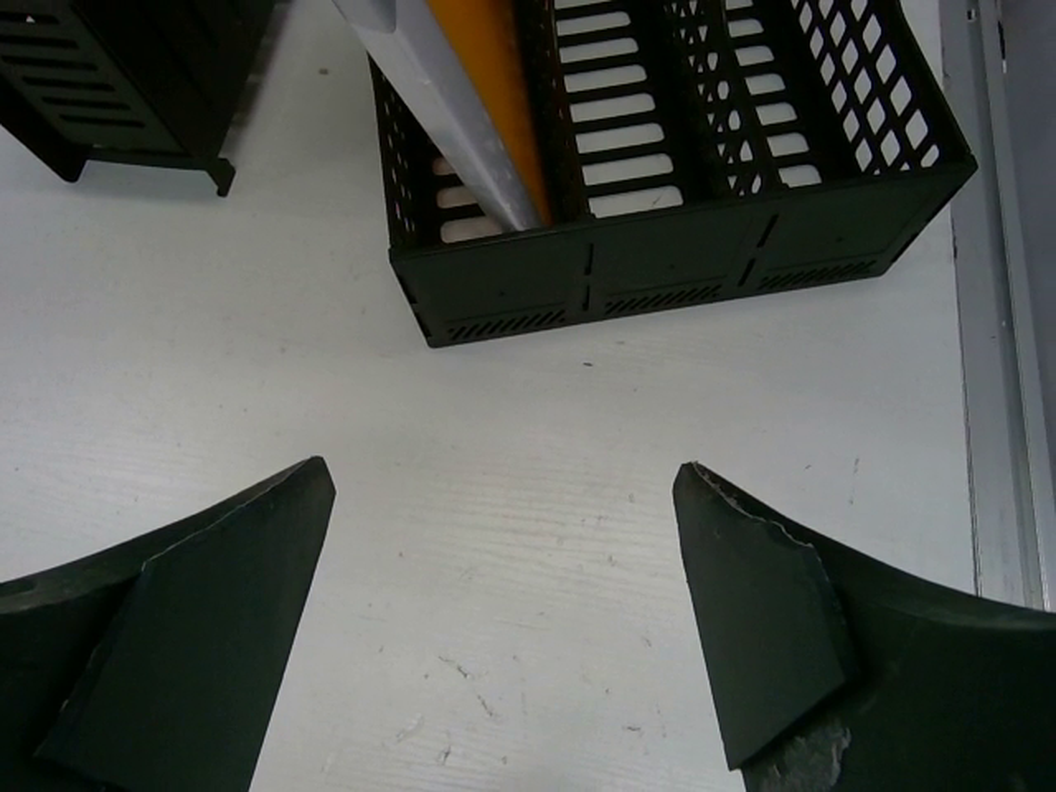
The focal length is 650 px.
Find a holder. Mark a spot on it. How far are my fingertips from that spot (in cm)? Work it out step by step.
Where the fingertips would meet: at (501, 477), depth ≈ 14.9 cm
Holder: at (660, 248), depth ≈ 29.0 cm
Ahead = object depth − fingertip depth = 29.0 − 14.9 = 14.1 cm
Right of the fingertips ≈ 6.6 cm
Down from the fingertips ≈ -8.7 cm
Distance = √(ahead² + right² + down²) = √(14.1² + 6.6² + (-8.7)²) = 17.8 cm
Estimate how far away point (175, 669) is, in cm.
8.6
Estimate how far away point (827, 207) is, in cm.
27.9
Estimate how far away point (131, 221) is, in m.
0.39
